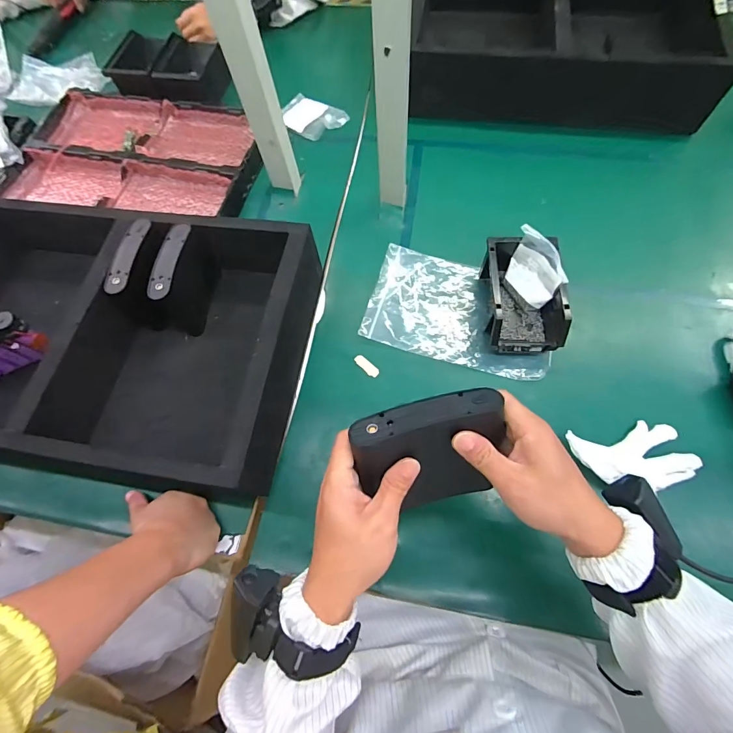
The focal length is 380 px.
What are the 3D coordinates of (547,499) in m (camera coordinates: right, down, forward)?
(0.133, 0.098, 0.280)

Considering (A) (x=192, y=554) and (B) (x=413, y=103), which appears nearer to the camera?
(A) (x=192, y=554)

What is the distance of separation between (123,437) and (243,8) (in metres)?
0.57

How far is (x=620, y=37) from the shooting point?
1061 mm

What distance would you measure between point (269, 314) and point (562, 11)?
789 mm

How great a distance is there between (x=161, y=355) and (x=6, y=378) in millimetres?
237

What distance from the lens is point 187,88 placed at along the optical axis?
2.598 feet

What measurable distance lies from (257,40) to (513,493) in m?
0.61

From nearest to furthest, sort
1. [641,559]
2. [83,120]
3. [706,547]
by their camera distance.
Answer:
[641,559] → [706,547] → [83,120]

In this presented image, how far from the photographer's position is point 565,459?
29.7 cm

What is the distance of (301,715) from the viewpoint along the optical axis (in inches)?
10.51

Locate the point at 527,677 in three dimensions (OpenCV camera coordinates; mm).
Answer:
(180, 348, 425)

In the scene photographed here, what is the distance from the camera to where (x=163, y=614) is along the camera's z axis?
2.499 ft

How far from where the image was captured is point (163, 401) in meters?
0.57

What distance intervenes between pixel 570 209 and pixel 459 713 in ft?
2.33

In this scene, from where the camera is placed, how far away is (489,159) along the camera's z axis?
71.9 centimetres

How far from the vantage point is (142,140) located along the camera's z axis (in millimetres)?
781

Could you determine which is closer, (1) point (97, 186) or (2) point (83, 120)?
(1) point (97, 186)

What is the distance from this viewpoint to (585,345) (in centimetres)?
59.1

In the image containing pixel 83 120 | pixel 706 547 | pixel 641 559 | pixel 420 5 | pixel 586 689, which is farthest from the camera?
pixel 83 120

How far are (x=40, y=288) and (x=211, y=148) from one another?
1.366 feet

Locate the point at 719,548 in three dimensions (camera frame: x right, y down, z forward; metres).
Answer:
(0.456, 0.235, 0.492)

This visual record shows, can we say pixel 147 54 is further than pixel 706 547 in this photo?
Yes
